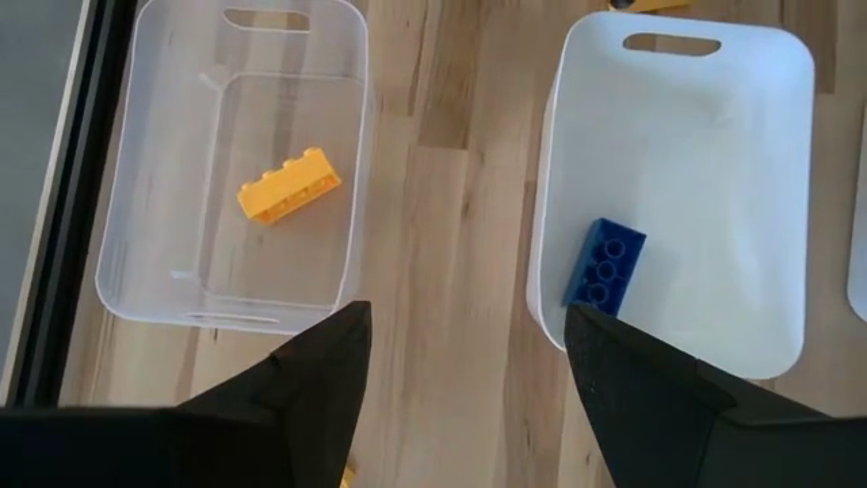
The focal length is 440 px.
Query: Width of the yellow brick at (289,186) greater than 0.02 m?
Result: yep
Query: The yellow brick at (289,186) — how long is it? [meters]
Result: 0.065 m
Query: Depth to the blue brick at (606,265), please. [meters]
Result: 0.293 m
